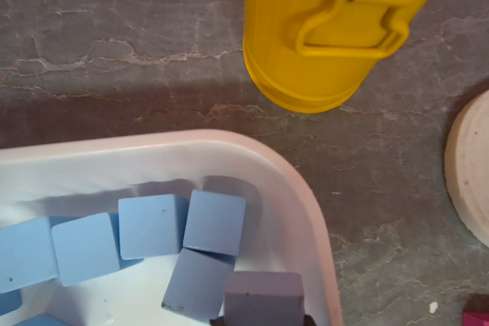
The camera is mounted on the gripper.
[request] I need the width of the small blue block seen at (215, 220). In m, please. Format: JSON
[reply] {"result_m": 0.029}
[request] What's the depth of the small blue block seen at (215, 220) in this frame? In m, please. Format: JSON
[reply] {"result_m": 0.127}
